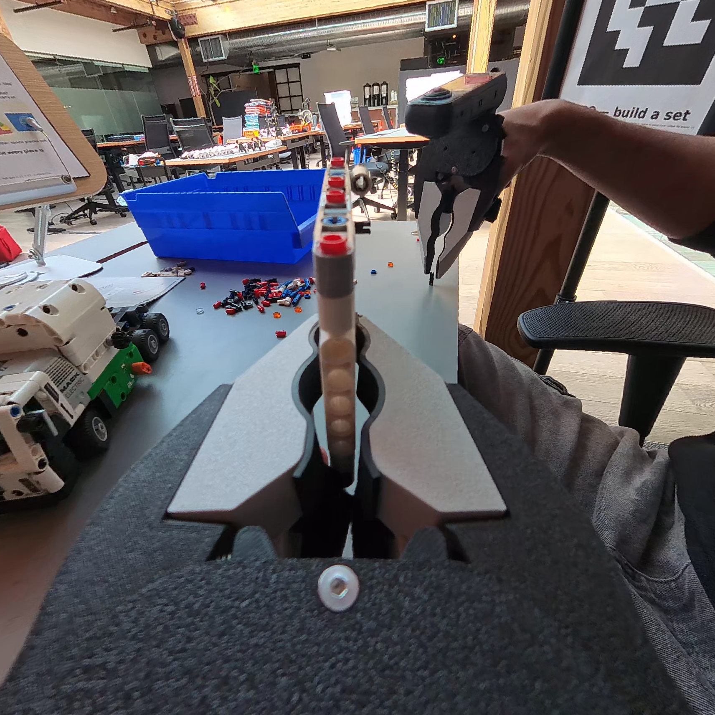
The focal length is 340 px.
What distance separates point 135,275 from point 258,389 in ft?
1.74

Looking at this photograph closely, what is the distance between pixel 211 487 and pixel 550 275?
896mm

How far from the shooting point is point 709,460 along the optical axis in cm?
29.6

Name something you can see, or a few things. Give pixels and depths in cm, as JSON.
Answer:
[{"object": "grey table", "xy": [212, 344], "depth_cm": 33.4}, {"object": "black pin", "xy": [431, 279], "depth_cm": 41.8}, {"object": "chair armrest", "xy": [637, 322], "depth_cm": 40.1}, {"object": "blue bin", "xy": [221, 218], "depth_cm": 48.0}]

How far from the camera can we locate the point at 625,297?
1912 millimetres

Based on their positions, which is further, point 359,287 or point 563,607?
point 359,287

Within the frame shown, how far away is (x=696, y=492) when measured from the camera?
0.28m

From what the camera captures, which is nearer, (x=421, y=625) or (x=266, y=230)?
(x=421, y=625)

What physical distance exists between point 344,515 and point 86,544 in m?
0.09

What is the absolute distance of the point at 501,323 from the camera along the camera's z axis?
895 millimetres

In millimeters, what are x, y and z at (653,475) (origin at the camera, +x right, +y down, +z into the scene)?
(272, 109, 324)

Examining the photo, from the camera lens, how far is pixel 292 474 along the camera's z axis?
0.230ft

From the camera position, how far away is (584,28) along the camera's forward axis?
0.48 m

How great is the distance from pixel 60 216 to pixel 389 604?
590.4cm

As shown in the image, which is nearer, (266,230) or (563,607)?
(563,607)

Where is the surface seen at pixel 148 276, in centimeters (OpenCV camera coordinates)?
(-31.4, -12.2, 48.8)

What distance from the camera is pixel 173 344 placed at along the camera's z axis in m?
0.34

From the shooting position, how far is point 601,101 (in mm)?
491
